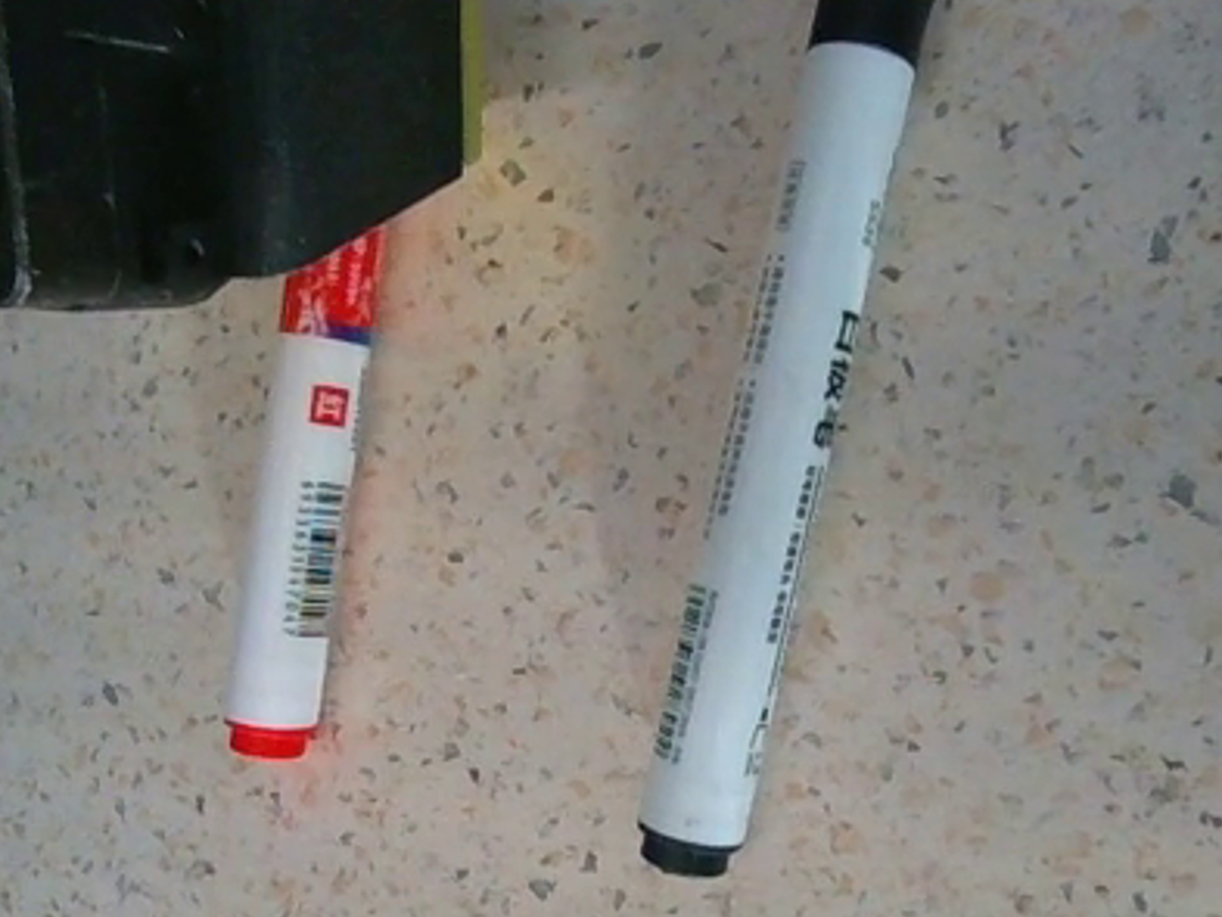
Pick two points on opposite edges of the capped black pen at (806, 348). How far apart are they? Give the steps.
Actual span: about 1.4 cm
Opposite edges: (750, 336), (853, 359)
Span in pixels = sqrt((853 - 750)^2 + (359 - 336)^2) = 106 px
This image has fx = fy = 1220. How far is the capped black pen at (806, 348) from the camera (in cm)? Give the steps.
Distance from the camera = focal length * actual span / span in pixels = 1220 * 1.4 / 106 = 16.1 cm
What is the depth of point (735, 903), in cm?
17.9
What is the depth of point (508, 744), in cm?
19.5
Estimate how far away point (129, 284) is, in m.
0.119
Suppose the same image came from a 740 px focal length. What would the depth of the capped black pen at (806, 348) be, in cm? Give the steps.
Distance from the camera = focal length * actual span / span in pixels = 740 * 1.4 / 106 = 9.8 cm
